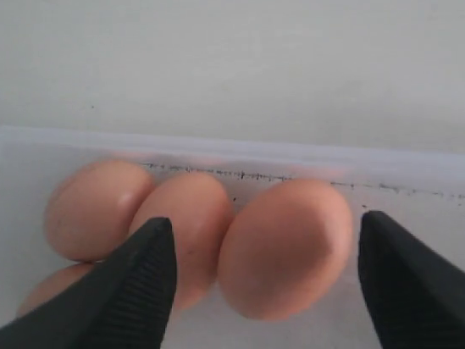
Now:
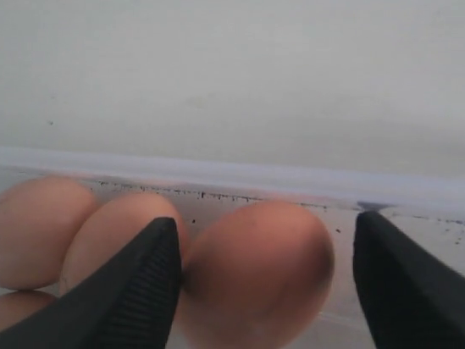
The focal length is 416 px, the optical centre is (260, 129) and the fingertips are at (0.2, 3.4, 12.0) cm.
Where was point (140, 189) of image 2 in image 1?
[185, 170]
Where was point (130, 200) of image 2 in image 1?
[180, 181]
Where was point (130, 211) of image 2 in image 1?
[179, 191]
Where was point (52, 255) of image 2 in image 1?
[113, 230]
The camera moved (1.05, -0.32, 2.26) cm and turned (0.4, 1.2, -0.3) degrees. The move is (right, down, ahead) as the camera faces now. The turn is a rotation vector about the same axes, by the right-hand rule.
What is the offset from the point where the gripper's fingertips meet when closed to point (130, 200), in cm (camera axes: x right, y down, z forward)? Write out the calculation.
Same point in image 1: (180, 181)
Lens distortion: small
With the camera's turn undone = (180, 181) rotated by (-0.4, -1.2, 0.3) degrees = (171, 184)
Disparity in x = 171 − 130 = 41 px
Pixels from centre = 171 − 260 = -89 px
Depth = (focal length × move right − pixels from centre × move ahead) / disparity = (416 × 1.05 − (-89) × 2.26) / 41 = (436.8 − (-201.14)) / 41 = 637.94 / 41 = 15.6 cm
Right of the camera = (x − centre x) × depth / focal length = (130 − 260) × 15.6 / 416 = -4.9 cm
Down from the camera = (y − centre y) × depth / focal length = (200 − 129) × 15.6 / 416 = 2.7 cm
Offset = (right, down, depth) − fingertips = (-4.9, 2.7, 15.6) − (0.2, 3.4, 12.0) = (-5.1, -0.7, 3.6) cm
Would closing now pinch that exact spot? no
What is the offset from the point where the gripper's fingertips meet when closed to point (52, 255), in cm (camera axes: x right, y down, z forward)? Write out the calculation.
Same point in image 1: (113, 230)
Lens distortion: small
With the camera's turn undone = (113, 230) rotated by (-0.4, -1.2, 0.3) degrees = (102, 233)
Disparity in x = 102 − 52 = 50 px
Pixels from centre = 102 − 260 = -158 px
Depth = (focal length × move right − pixels from centre × move ahead) / disparity = (416 × 1.05 − (-158) × 2.26) / 50 = (436.8 − (-357.08)) / 50 = 793.88 / 50 = 15.9 cm
Right of the camera ≈ -7.8 cm
Down from the camera ≈ 4.8 cm
Offset = (right, down, depth) − fingertips = (-7.8, 4.8, 15.9) − (0.2, 3.4, 12.0) = (-8.0, 1.4, 3.9) cm
Would closing now pinch that exact spot? no
